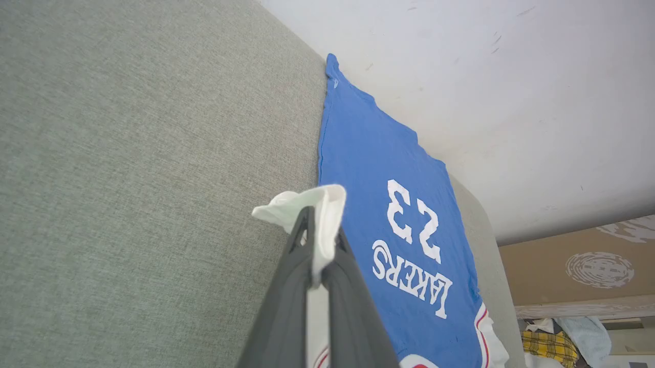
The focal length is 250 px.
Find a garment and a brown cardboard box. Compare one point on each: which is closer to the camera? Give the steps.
Garment: pixel (401, 224), depth ~ 33.9 cm
Brown cardboard box: pixel (581, 272), depth ~ 87.2 cm
Comparison: 33.9 < 87.2
Answer: garment
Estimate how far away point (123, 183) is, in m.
0.16
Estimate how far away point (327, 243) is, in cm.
7.9
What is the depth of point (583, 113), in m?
0.57
